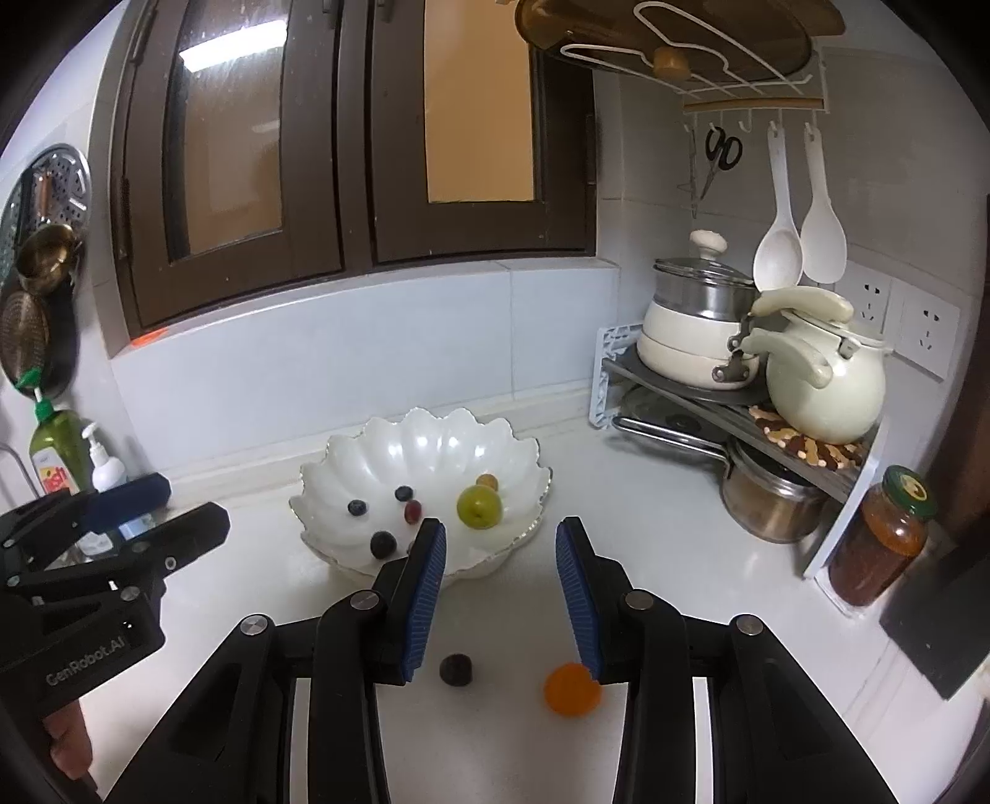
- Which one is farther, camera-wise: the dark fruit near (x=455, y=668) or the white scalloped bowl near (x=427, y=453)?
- the white scalloped bowl
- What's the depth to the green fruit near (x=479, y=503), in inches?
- 15.3 in
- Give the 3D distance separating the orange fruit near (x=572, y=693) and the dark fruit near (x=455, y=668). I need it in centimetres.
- 9.3 cm
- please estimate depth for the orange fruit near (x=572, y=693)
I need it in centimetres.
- 22.3 cm
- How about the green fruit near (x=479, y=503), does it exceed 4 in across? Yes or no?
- no
